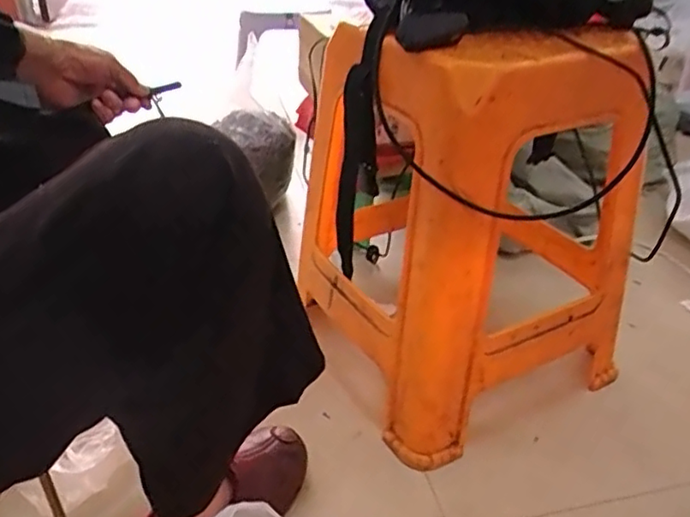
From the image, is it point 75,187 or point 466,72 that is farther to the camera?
point 466,72

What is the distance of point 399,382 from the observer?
77.1 cm

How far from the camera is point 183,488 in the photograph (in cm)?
51.4

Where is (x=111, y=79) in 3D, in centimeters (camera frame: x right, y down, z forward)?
(-23.4, -18.0, 63.2)

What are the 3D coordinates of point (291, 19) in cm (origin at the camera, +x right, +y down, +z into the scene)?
(-18.6, -83.2, 219.5)

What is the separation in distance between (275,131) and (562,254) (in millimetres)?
675

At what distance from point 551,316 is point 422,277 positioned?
0.613 feet

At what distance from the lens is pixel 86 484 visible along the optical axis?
2.306ft

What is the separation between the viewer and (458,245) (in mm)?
646

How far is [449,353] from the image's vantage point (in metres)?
0.710

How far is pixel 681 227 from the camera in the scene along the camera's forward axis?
126.1 cm

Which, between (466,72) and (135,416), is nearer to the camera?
(135,416)

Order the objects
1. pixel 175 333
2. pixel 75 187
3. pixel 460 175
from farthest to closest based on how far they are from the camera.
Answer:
pixel 460 175 > pixel 175 333 > pixel 75 187

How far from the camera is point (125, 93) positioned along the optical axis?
652 millimetres

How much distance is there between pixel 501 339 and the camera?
2.430ft

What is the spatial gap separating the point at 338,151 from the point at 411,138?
172mm

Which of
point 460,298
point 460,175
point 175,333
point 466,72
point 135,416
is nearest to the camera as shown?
point 175,333

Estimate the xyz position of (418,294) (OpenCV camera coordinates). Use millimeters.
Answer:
(83, 40, 712)

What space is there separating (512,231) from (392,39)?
0.486m

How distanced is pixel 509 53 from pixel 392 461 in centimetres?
50.1

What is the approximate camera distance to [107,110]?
0.639 metres

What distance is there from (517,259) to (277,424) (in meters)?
0.643

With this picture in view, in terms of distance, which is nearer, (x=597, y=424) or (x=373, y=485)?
(x=373, y=485)
